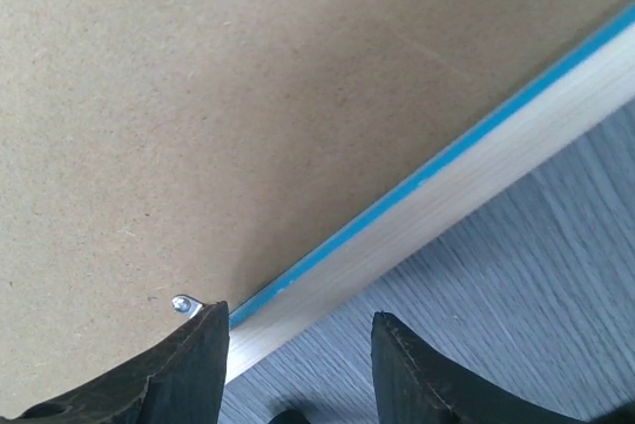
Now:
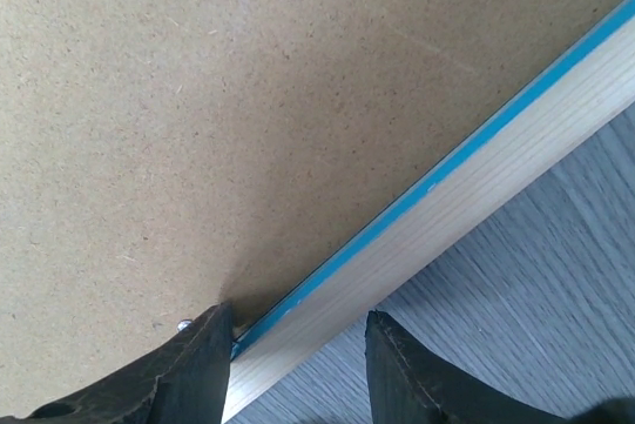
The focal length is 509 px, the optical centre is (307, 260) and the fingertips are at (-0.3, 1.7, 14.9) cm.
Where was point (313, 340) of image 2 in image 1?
[301, 320]
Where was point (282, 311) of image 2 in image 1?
[274, 291]
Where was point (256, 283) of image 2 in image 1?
[250, 263]
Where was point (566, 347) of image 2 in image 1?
[533, 335]
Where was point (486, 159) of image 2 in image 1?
[472, 161]
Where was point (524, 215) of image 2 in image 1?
[502, 212]
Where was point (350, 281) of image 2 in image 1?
[340, 265]
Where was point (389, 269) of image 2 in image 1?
[377, 256]
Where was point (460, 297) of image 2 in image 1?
[438, 284]
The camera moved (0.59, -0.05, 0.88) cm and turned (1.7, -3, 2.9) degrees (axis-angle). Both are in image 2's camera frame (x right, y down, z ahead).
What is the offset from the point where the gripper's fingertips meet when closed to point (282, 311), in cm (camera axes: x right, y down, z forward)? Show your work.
Match in image 1: (274, 291)
Lens distortion: small
Corrected for the turn = (274, 291) rotated by (-1.7, 3, -2.9) degrees = (303, 307)
Disparity in x = 303 - 282 = 21 px
Pixels from centre = 303 - 307 = -4 px
Depth = (focal length * move right - pixels from centre * move ahead) / disparity = (509 * 0.59 - (-4) * 0.88) / 21 = (300.31 - (-3.52)) / 21 = 303.83 / 21 = 14.5 cm
Right of the camera = (x - centre x) * depth / focal length = (282 - 307) * 14.5 / 509 = -0.7 cm
Down from the camera = (y - centre y) * depth / focal length = (311 - 260) * 14.5 / 509 = 1.5 cm
Offset = (right, down, depth) - fingertips = (-0.7, 1.5, 14.5) - (-0.3, 1.7, 14.9) = (-0.4, -0.2, -0.4) cm
Is that point where the fingertips would close? yes
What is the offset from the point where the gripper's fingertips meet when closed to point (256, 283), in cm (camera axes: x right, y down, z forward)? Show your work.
Match in image 1: (250, 263)
Lens distortion: small
Corrected for the turn = (250, 263) rotated by (-1.7, 3, -2.9) degrees = (277, 280)
Disparity in x = 277 - 256 = 21 px
Pixels from centre = 277 - 307 = -30 px
Depth = (focal length * move right - pixels from centre * move ahead) / disparity = (509 * 0.59 - (-30) * 0.88) / 21 = (300.31 - (-26.4)) / 21 = 326.71 / 21 = 15.6 cm
Right of the camera = (x - centre x) * depth / focal length = (256 - 307) * 15.6 / 509 = -1.6 cm
Down from the camera = (y - centre y) * depth / focal length = (283 - 260) * 15.6 / 509 = 0.7 cm
Offset = (right, down, depth) - fingertips = (-1.6, 0.7, 15.6) - (-0.3, 1.7, 14.9) = (-1.3, -1.0, 0.7) cm
Is that point where the fingertips would close? maybe
